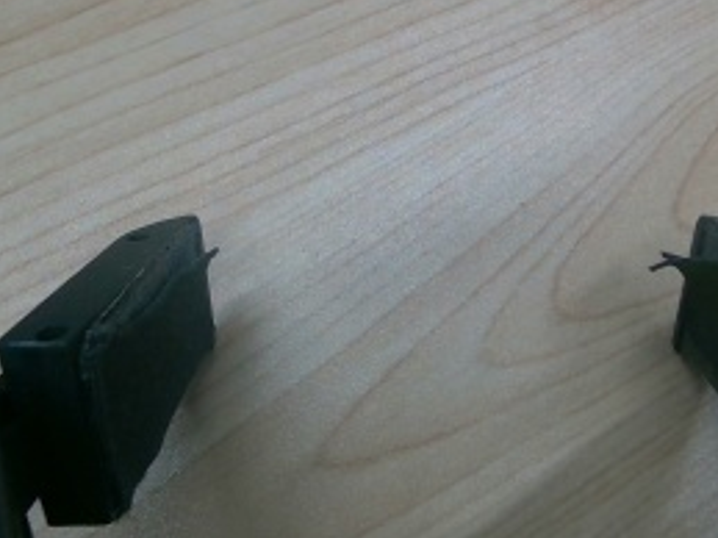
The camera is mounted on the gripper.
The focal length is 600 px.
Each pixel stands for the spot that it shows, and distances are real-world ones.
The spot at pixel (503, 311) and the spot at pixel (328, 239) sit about 3.4 cm from each other.
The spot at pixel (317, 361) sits 10.3 cm from the camera.
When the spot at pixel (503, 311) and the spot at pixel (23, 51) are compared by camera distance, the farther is the spot at pixel (23, 51).
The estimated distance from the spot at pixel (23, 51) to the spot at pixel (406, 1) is 8.5 cm.
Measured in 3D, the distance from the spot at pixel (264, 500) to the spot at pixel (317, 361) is 2.3 cm.
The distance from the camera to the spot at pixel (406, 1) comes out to 13.5 cm.
